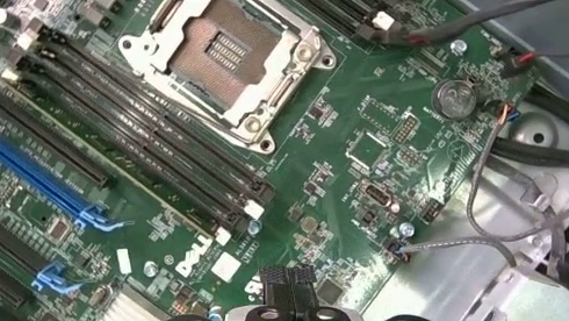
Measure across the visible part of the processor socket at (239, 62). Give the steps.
Actual span ~ 8.4 cm
Edge pixels: (159, 5), (288, 97)
Span in the image = sqrt((288 - 159)**2 + (97 - 5)**2) = 158 px
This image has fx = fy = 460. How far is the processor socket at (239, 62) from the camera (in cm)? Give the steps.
Distance from the camera = focal length * actual span / span in the image = 460 * 8.4 / 158 = 24.5 cm
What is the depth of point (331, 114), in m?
0.248
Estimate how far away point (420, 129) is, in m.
0.246
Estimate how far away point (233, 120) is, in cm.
24.4
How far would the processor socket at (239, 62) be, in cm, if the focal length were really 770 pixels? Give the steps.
Distance from the camera = focal length * actual span / span in the image = 770 * 8.4 / 158 = 40.9 cm
